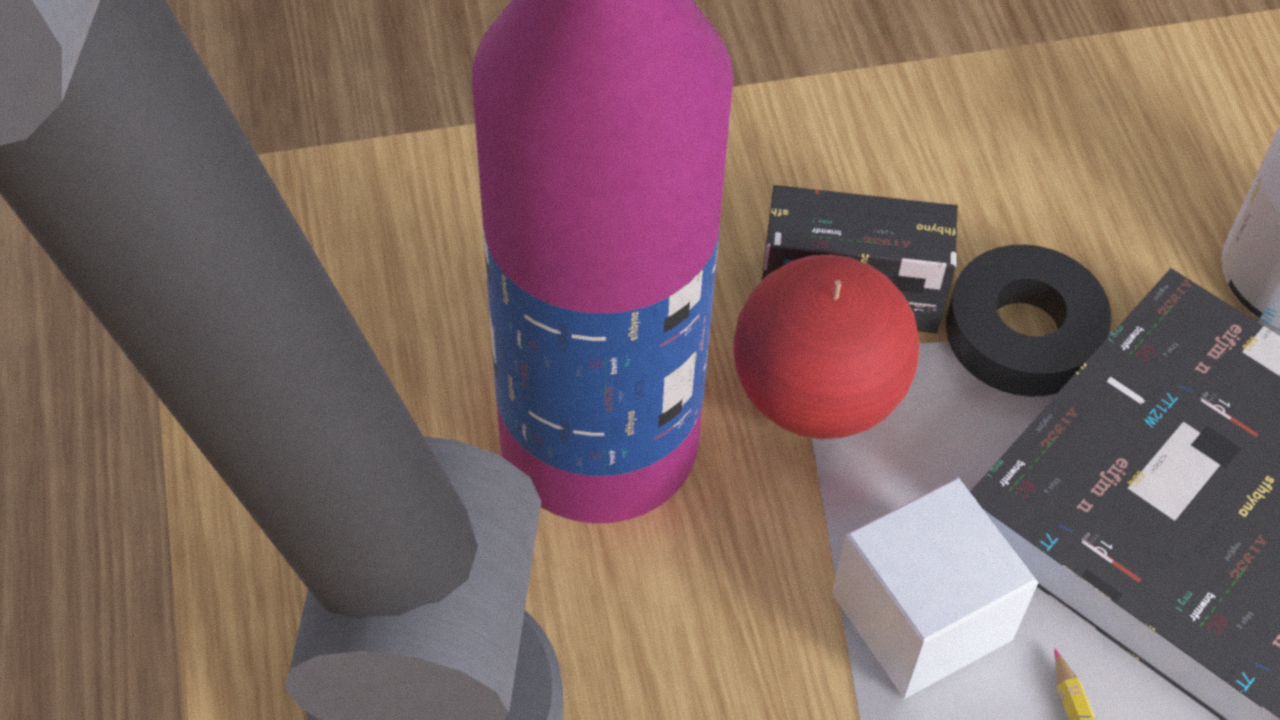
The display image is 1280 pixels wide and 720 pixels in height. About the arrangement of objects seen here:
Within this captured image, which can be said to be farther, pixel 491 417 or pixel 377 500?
pixel 491 417

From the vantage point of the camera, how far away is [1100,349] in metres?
0.812

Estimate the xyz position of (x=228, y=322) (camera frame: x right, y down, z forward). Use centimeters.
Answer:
(-10.5, -1.0, 47.3)

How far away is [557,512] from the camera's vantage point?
31.09 inches

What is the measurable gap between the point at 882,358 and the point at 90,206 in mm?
407

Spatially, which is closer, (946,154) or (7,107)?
(7,107)

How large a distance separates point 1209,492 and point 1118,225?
167 millimetres

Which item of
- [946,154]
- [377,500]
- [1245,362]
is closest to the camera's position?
[377,500]

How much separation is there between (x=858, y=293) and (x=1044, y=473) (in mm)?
109

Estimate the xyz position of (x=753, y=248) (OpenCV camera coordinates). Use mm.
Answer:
(54, -53, 875)

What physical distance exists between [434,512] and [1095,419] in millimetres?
335

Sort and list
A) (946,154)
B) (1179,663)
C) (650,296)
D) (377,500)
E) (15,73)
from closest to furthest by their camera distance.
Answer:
(15,73) → (377,500) → (650,296) → (1179,663) → (946,154)

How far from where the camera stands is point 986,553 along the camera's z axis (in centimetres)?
72.4

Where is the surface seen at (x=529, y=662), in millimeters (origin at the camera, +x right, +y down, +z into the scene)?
(-43, 117, 716)

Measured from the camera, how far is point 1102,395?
2.620 ft

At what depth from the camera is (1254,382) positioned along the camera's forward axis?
80.4 cm

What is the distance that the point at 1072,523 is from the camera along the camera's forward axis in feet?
2.502

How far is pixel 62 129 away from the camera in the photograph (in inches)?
16.12

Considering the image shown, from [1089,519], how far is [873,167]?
225 millimetres

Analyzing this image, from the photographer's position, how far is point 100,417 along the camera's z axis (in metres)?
1.745

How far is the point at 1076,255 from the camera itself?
877mm

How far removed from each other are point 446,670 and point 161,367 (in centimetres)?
16.0

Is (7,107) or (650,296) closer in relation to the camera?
(7,107)
